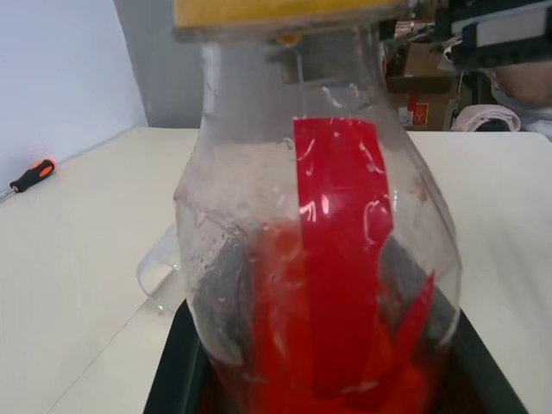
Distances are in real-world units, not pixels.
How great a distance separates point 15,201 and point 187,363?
0.623m

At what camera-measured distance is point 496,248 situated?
1.006ft

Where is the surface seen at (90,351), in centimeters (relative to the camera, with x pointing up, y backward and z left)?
(-11.4, -26.8, 14.6)

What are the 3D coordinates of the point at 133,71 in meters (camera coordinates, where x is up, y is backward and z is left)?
(0.339, -0.842, 0.354)

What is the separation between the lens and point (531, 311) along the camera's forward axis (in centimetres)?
25.1

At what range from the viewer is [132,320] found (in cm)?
29.1

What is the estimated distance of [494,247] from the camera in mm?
308

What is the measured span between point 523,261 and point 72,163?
731 millimetres

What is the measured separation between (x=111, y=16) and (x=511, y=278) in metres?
0.893

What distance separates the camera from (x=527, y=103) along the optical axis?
866 mm

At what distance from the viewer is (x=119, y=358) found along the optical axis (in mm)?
259

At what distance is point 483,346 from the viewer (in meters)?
0.067

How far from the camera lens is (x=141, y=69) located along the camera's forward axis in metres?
0.846

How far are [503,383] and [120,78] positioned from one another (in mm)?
905

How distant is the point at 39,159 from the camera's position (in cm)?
63.2

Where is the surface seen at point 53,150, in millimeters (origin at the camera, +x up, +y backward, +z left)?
(111, -655, 430)
